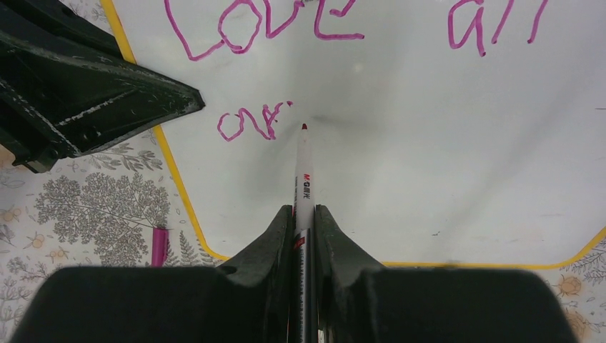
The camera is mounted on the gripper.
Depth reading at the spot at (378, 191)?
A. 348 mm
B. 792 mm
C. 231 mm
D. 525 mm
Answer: C
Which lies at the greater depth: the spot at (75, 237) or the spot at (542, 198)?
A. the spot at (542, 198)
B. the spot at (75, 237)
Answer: B
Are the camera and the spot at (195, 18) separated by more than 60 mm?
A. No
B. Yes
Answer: B
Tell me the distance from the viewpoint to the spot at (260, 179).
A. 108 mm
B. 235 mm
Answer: B
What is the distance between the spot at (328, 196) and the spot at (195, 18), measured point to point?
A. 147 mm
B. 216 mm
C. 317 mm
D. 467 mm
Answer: A
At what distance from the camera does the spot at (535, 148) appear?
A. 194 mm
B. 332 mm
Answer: A
